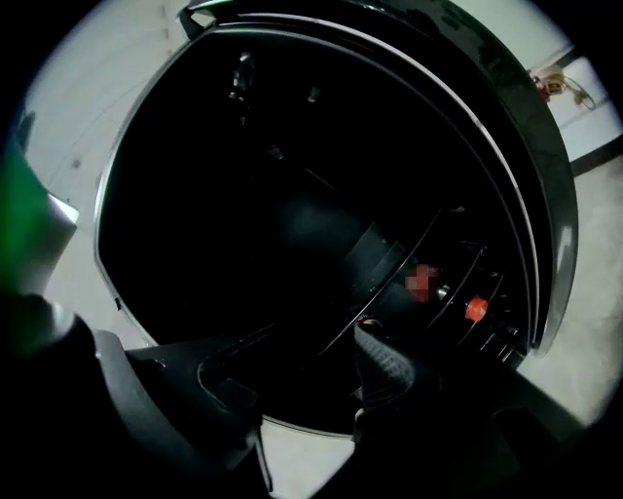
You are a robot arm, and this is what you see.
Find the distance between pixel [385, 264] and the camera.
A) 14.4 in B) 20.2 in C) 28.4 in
A)
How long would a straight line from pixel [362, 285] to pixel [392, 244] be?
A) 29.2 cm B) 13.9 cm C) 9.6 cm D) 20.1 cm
B)
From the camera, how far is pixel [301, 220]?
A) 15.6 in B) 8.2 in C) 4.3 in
A)
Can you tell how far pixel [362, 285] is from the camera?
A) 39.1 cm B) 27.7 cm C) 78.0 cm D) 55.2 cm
A)
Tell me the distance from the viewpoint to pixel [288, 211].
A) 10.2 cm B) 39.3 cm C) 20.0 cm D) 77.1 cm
B)
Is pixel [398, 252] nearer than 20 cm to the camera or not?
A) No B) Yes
A)
